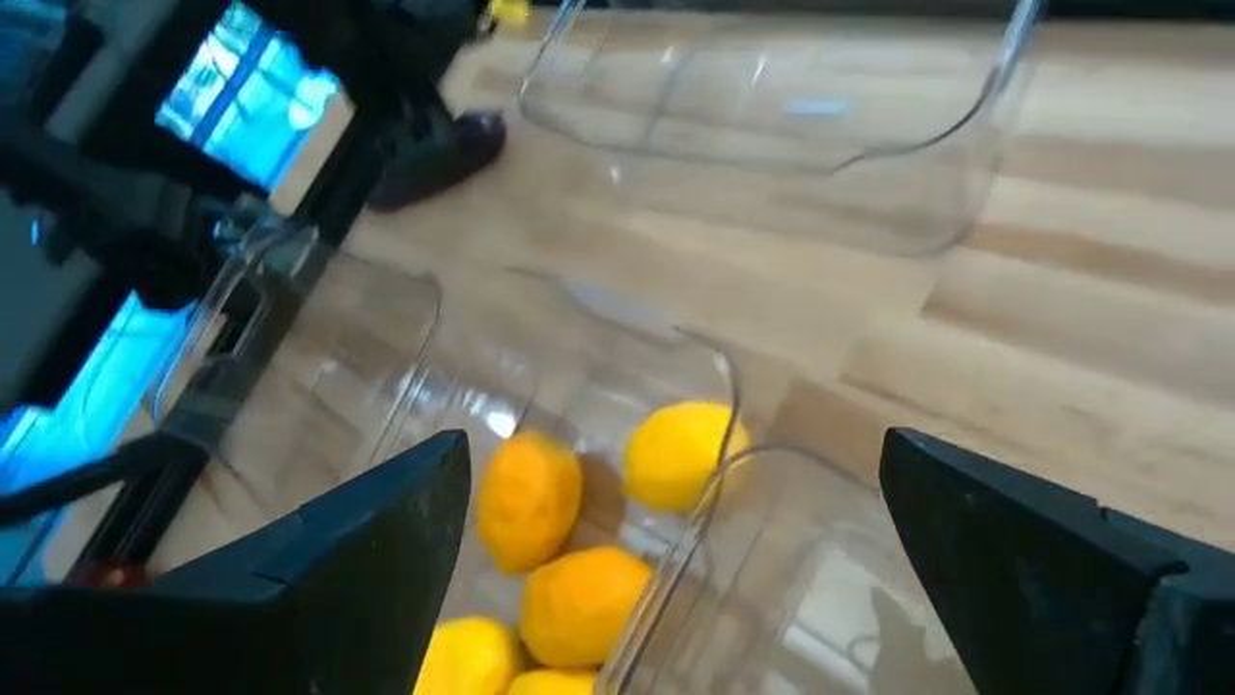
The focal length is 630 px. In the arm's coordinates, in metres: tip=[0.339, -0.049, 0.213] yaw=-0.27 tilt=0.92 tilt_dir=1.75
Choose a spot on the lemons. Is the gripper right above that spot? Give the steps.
Lemons: at (676, 454)
Going straight down, the gripper lands at: (899, 572)
Gap right in the picture ≈ -0.086 m
Gap up in the picture ≈ 0.055 m
Picture right, in the arm's axes = (cos(yaw), sin(yaw)) = (cos(-0.27), sin(-0.27)) = (0.964, -0.267)
Picture up, in the arm's axes = (-sin(yaw), cos(yaw)) = (0.267, 0.964)
Move = gap right × picture right + gap up × picture up = -0.086 × (0.964, -0.267) + 0.055 × (0.267, 0.964) = (-0.068, 0.076) m
Target = tip + move = (0.339, -0.049) + (-0.068, 0.076) = (0.271, 0.027) m
Distance to move = √((-0.068)² + 0.076²) = 0.102 m
Lined up (within 0.02 m)? 0.102 ≥ 0.02, so no
